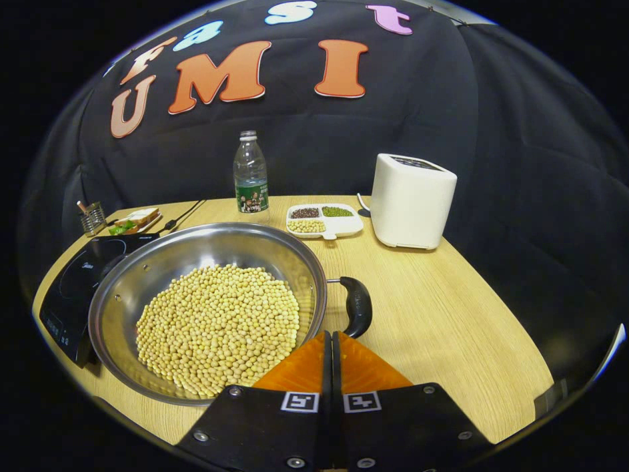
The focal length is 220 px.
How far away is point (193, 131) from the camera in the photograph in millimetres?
543

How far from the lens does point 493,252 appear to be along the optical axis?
1.902 feet

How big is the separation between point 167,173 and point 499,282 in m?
1.30

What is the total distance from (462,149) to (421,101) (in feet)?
0.85

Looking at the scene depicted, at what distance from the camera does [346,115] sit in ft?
1.87

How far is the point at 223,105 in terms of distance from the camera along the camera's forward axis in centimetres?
51.4

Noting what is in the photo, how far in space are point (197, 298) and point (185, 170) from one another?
1.946ft

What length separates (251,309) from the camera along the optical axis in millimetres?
228

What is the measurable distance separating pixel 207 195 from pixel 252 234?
19.80 inches

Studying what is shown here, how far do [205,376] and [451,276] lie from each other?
37.3 centimetres

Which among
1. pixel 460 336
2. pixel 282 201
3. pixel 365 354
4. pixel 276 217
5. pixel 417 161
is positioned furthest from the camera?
pixel 282 201

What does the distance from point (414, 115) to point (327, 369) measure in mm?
787

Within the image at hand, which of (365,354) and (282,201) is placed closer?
(365,354)

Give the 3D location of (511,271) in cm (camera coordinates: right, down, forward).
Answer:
(69.8, 13.7, 50.7)

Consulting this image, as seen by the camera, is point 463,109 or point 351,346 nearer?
point 351,346

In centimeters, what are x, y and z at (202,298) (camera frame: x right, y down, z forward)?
(-14.5, 8.9, 23.6)

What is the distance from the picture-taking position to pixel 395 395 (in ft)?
0.19

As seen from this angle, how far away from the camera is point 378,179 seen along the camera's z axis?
41.5cm

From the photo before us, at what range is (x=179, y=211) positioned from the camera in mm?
549

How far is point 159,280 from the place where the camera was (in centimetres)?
24.3

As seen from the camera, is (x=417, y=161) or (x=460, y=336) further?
(x=417, y=161)

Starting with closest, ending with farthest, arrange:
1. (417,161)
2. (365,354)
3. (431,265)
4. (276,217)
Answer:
(365,354), (431,265), (417,161), (276,217)

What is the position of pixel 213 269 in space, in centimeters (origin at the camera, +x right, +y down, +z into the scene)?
(-15.2, 5.5, 28.9)
